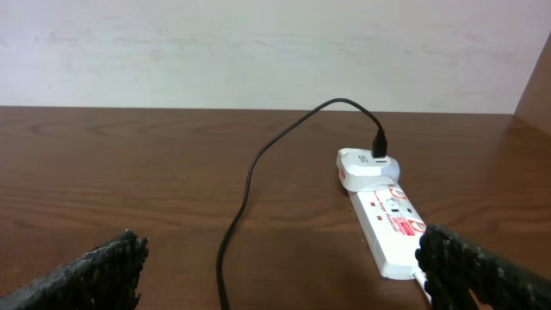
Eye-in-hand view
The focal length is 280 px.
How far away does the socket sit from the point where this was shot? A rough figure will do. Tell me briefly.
The camera is 294mm from the socket.

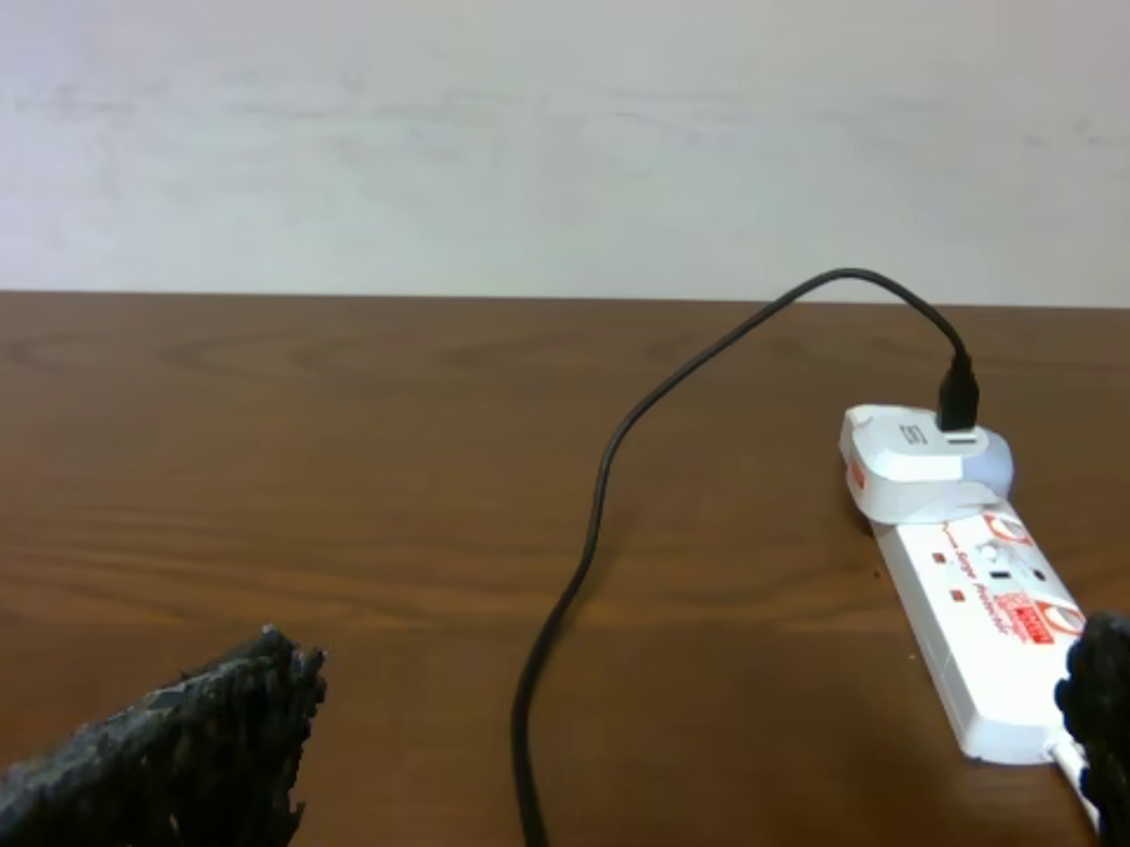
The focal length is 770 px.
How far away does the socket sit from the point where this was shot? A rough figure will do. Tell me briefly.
The camera is 295mm from the socket.

